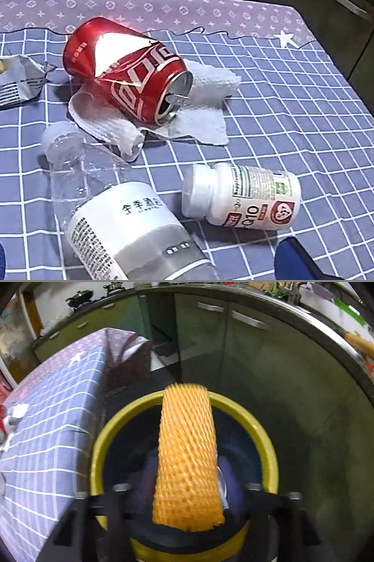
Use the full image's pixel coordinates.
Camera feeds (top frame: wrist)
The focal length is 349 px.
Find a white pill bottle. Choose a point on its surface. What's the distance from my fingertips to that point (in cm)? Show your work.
Where the fingertips would meet: pixel (138, 238), depth: about 13.1 cm
White pill bottle: pixel (241, 196), depth: about 23.2 cm
Ahead = object depth - fingertip depth = 23.2 - 13.1 = 10.1 cm
Right of the fingertips: about 7.1 cm
Down from the fingertips: about -0.1 cm
Distance = sqrt(ahead^2 + right^2 + down^2) = sqrt(10.1^2 + 7.1^2 + (-0.1)^2) = 12.3 cm
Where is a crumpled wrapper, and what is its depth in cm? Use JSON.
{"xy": [12, 83], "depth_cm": 30.9}
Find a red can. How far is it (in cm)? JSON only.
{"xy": [128, 75], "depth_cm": 28.2}
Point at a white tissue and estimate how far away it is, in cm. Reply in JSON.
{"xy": [207, 112], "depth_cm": 34.5}
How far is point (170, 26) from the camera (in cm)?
45.2
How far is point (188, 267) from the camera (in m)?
0.17
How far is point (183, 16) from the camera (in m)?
0.46
